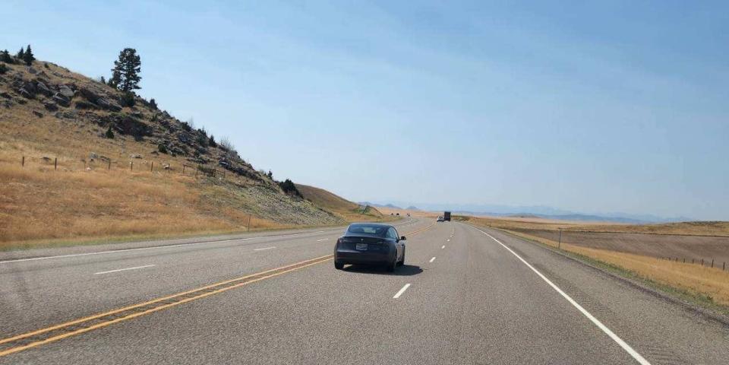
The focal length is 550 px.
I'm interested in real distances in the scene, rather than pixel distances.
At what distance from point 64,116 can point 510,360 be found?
80.1 m

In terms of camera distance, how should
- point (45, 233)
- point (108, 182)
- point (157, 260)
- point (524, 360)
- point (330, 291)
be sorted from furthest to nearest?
point (108, 182)
point (45, 233)
point (157, 260)
point (330, 291)
point (524, 360)

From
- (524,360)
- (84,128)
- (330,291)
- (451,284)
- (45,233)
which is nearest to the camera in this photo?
(524,360)

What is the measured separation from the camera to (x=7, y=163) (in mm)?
42875

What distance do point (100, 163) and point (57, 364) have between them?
187 feet

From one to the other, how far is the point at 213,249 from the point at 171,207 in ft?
86.8

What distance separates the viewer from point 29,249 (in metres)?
19.3

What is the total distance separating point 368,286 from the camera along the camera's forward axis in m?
13.2

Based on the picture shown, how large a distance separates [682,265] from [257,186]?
51.8m

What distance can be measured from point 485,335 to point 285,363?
3.37 metres

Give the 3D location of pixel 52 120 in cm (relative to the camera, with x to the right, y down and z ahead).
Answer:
(-3986, -791, 7088)

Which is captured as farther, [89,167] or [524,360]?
[89,167]

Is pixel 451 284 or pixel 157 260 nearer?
pixel 451 284

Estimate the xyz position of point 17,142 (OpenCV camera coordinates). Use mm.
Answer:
(-34753, -3997, 55562)

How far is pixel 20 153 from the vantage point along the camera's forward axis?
50281mm

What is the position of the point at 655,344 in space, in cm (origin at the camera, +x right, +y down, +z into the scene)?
(433, 240, 825)

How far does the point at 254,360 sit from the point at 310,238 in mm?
27845

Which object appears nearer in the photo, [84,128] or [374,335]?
[374,335]

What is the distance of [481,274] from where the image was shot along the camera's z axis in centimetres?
1722

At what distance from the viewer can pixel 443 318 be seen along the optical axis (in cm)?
951

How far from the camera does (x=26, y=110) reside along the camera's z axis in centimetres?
7006

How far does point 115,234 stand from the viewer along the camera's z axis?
3083cm

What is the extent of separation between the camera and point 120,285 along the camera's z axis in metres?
11.5
